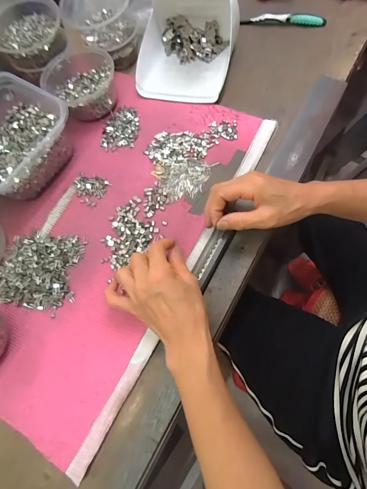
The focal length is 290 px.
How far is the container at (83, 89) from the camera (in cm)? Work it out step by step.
Opposite edges: (39, 84), (115, 84)
Real size ~ 12.4 cm
Size in pixels = 115 - 39 = 76 px
Distance = focal length * real size / size in pixels = 290 * 12.4 / 76 = 47.3 cm
